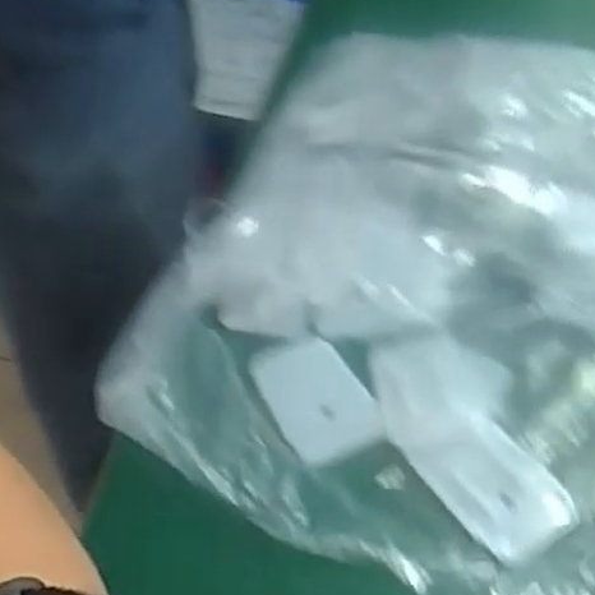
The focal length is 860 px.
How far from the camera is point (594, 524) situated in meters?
0.35

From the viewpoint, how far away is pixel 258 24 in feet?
3.59

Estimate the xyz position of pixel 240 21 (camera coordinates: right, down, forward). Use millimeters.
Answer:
(-71, -349, 1090)

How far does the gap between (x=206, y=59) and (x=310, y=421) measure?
0.73 meters

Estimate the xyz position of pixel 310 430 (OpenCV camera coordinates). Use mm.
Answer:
(6, 61, 389)

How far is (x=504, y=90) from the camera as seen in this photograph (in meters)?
0.45

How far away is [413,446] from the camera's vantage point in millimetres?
374

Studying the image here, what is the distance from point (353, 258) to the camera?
1.461 ft

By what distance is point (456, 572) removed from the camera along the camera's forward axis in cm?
33.9

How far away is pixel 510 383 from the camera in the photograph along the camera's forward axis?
39.6 cm

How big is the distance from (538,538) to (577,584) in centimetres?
2.3

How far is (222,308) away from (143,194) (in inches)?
6.43

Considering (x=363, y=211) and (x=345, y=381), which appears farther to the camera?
(x=363, y=211)

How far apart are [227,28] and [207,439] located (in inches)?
31.87

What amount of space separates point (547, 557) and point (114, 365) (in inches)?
7.63

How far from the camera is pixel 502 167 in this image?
1.424ft

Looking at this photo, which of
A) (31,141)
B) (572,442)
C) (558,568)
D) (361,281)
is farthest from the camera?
(31,141)

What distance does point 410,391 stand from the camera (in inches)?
15.56

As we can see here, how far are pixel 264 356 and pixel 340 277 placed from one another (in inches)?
2.32

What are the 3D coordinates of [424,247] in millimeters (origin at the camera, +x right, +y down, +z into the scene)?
(65, -26, 435)

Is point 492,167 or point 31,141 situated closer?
point 492,167

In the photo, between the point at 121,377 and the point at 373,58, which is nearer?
the point at 121,377

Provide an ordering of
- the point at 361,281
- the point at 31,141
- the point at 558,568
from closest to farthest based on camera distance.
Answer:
the point at 558,568, the point at 361,281, the point at 31,141
